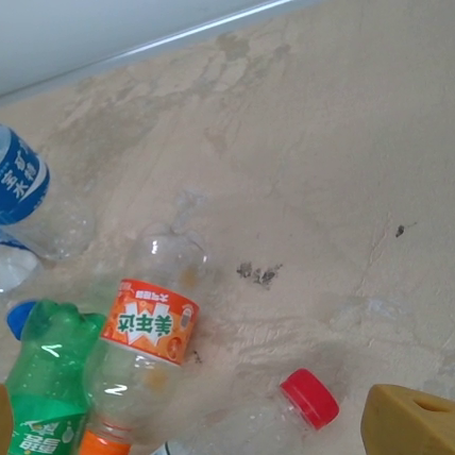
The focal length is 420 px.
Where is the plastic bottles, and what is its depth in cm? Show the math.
Location: (149, 329)
Endpoints: (101, 336), (180, 364)
Size in the image = √((180 − 101)² + (364 − 336)²) = 84 px
Physical size ≈ 5.4 cm
Distance = focal length × physical size ÷ size in the image = 420 × 5.4 ÷ 84 = 27.0 cm
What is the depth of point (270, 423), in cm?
25.6
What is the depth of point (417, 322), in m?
0.253
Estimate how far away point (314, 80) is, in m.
0.358
